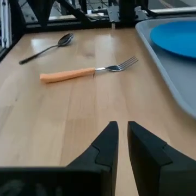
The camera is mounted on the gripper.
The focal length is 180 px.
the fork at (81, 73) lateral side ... Left.
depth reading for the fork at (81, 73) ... 36 cm.
